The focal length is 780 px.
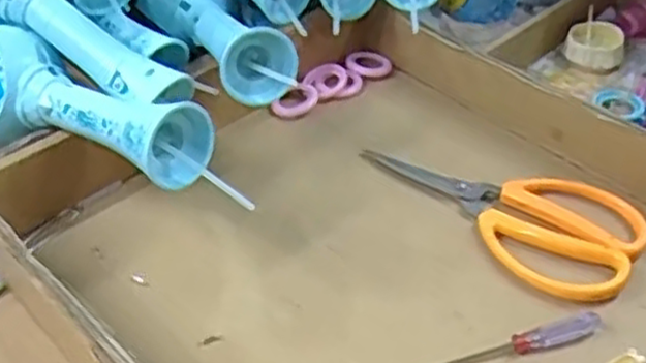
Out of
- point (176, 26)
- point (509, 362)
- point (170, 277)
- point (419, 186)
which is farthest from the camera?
point (176, 26)

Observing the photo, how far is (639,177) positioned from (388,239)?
17.2 centimetres

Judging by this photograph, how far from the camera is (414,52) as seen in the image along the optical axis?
61.1 cm

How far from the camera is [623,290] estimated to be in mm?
452

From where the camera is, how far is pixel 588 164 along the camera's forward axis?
533 mm

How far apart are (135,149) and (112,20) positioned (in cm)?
15.4

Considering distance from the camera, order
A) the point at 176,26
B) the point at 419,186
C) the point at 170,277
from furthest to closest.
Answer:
the point at 176,26 → the point at 419,186 → the point at 170,277

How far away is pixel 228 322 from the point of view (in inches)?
17.47

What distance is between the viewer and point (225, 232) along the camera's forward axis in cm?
50.0

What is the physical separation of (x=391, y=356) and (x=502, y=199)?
13.9 centimetres

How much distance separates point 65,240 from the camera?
0.490 meters

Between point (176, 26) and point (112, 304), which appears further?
point (176, 26)

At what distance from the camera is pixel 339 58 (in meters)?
0.618

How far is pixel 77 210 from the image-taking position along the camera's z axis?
52.2 centimetres

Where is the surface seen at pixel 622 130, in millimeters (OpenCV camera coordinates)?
(195, -33, 505)

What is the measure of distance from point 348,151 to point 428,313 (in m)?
0.150

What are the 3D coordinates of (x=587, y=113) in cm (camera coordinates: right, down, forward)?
(17.7, -4.6, 51.8)

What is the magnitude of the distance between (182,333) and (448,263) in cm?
16.4

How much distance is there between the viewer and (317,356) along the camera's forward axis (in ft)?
1.405

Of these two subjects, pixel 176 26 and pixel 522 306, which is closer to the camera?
pixel 522 306

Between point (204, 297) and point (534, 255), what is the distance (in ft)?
0.660

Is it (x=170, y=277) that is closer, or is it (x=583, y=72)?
(x=170, y=277)

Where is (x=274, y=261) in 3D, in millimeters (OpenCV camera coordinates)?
(-30, 49, 479)
